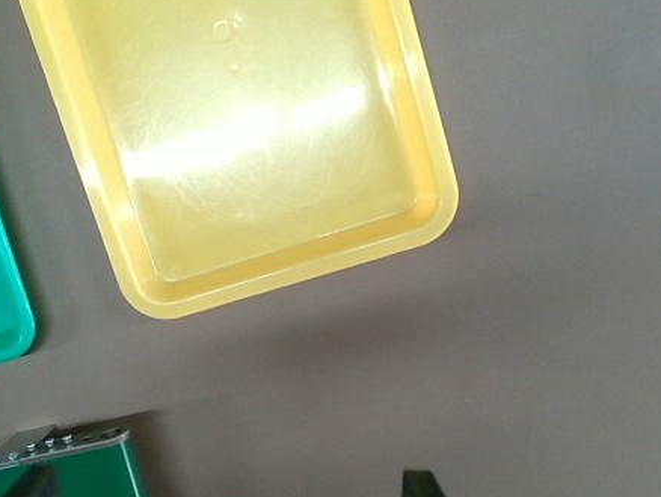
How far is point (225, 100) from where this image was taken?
17.67 inches

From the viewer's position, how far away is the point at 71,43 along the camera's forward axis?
16.95 inches

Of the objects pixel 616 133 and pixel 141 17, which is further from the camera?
pixel 616 133

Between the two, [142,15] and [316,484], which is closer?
[142,15]

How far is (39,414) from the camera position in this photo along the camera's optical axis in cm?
47.1

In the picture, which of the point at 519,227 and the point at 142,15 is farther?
the point at 519,227

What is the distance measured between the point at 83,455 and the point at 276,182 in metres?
0.25

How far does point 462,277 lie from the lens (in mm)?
478

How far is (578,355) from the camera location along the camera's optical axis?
492 millimetres

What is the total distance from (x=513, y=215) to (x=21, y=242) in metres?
0.40

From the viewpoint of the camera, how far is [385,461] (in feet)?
1.62

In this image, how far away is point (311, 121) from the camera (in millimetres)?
455

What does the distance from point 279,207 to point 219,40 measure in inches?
5.32

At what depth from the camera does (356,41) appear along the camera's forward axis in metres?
0.45

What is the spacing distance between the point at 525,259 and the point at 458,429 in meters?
0.15

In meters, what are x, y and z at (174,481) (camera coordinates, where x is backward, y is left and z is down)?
(-0.485, 0.135, 0.201)

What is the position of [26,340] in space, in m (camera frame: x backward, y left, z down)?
(-0.443, 0.243, 0.074)

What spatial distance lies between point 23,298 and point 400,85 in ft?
1.10

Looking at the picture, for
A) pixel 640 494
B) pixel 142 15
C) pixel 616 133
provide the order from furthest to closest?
1. pixel 640 494
2. pixel 616 133
3. pixel 142 15

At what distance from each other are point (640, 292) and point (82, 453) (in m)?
0.45

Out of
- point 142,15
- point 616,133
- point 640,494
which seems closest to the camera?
point 142,15

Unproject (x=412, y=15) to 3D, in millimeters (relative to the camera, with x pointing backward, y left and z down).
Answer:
(-425, -57, -164)

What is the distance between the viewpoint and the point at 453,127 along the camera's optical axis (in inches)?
18.23
